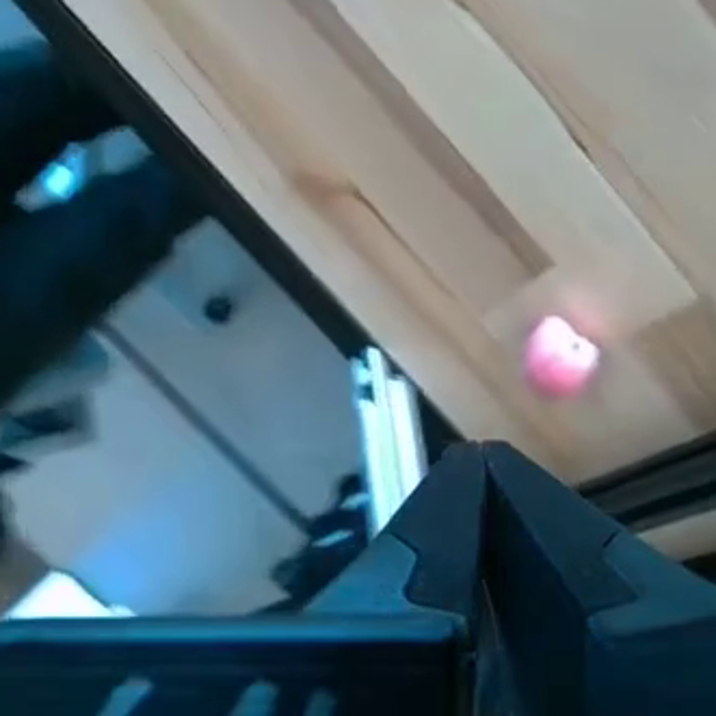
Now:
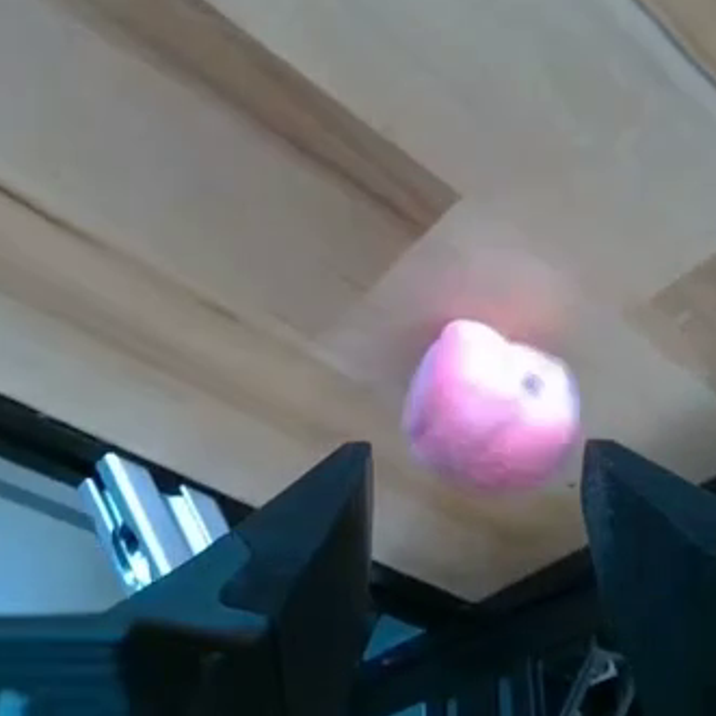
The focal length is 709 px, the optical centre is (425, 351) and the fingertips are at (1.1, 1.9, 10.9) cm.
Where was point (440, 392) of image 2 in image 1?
[531, 345]
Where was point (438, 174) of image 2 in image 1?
[548, 252]
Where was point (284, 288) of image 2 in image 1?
[476, 285]
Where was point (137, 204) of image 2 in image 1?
[429, 237]
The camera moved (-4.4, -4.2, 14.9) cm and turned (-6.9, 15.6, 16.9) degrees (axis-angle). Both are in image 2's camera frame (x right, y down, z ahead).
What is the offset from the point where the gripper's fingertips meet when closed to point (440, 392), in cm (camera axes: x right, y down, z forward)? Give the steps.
Same point in image 1: (531, 345)
Lens distortion: small
With the camera's turn undone = (531, 345) rotated by (6.9, -15.6, -16.9) degrees = (320, 258)
Shift in y = 258 − 392 = -134 px
Pixels from centre = 258 − 351 = -93 px
Depth = (focal length × move down − pixels from centre × move ahead) / shift = (709 × (-4.2) − (-93) × 14.9) / (-134) = (-2977.8 − (-1385.7)) / (-134) = -1592.1 / (-134) = 11.9 cm
Right of the camera = (x − centre x) × depth / focal length = (440 − 425) × 11.9 / 709 = 0.3 cm
Down from the camera = (y − centre y) × depth / focal length = (392 − 351) × 11.9 / 709 = 0.7 cm
Offset = (right, down, depth) − fingertips = (0.3, 0.7, 11.9) − (1.1, 1.9, 10.9) = (-0.8, -1.2, 1.0) cm
Between the fingers? maybe
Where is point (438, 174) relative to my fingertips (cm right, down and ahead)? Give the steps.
Same point in image 1: (548, 252)
Lens distortion: small
With the camera's turn undone = (548, 252) rotated by (6.9, -15.6, -16.9) degrees = (309, 161)
Shift in x = 309 − 438 = -129 px
Pixels from centre = 309 − 425 = -116 px
Depth = (focal length × move right − pixels from centre × move ahead) / shift = (709 × (-4.4) − (-116) × 14.9) / (-129) = (-3119.6 − (-1728.4)) / (-129) = -1391.2 / (-129) = 10.8 cm
Right of the camera = (x − centre x) × depth / focal length = (438 − 425) × 10.8 / 709 = 0.2 cm
Down from the camera = (y − centre y) × depth / focal length = (174 − 351) × 10.8 / 709 = -2.7 cm
Offset = (right, down, depth) − fingertips = (0.2, -2.7, 10.8) − (1.1, 1.9, 10.9) = (-0.9, -4.6, -0.1) cm
Between the fingers? no
